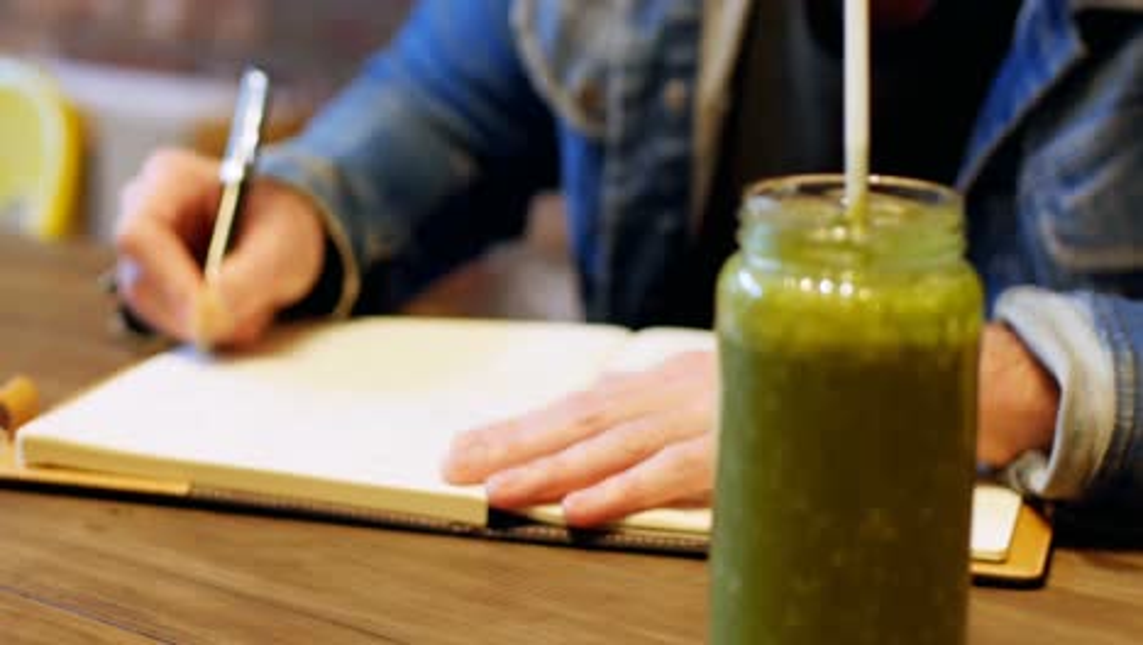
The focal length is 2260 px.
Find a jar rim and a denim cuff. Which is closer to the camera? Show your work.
Jar rim: pixel (838, 182), depth ≈ 70.1 cm
Denim cuff: pixel (1078, 392), depth ≈ 81.1 cm
Compare the depths: 70.1 < 81.1
Closer to the camera: jar rim
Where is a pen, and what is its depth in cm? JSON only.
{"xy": [230, 199], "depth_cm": 103.5}
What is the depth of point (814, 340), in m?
0.654
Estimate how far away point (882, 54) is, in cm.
112.0
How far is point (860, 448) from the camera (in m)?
0.652
